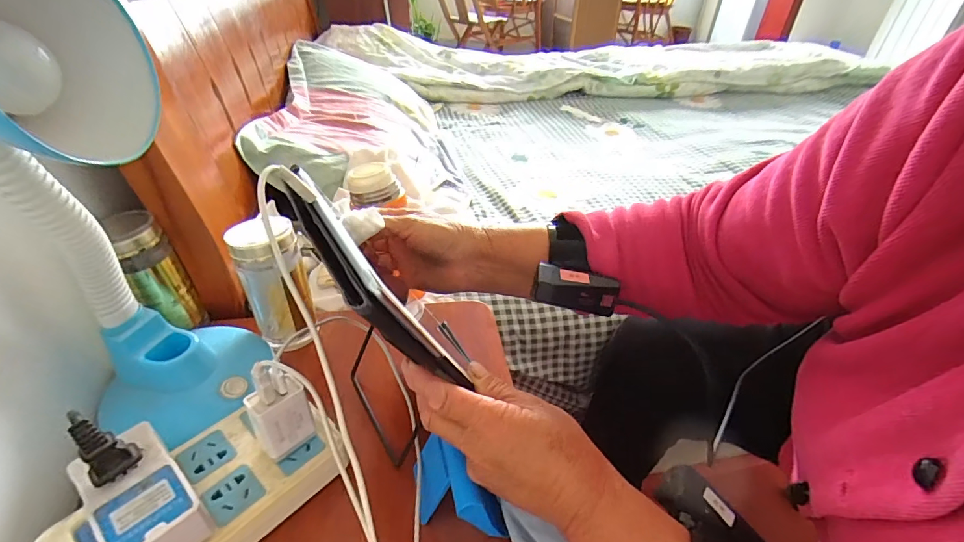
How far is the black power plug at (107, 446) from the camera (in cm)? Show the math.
Opposite edges: (70, 410), (105, 485)
Physical size ≈ 5.1 cm
Size in pixels = √((105 − 70)² + (485 − 410)²) = 83 px
Focal length ≈ 440 px
Distance from the camera = focal length × physical size / size in pixels = 440 × 5.1 / 83 = 27.0 cm
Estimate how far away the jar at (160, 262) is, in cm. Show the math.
Opposite edges: (124, 211), (189, 329)
Physical size ≈ 13.7 cm
Size in pixels = √((189 − 124)² + (329 − 211)²) = 135 px
Distance from the camera = focal length × physical size / size in pixels = 440 × 13.7 / 135 = 44.7 cm
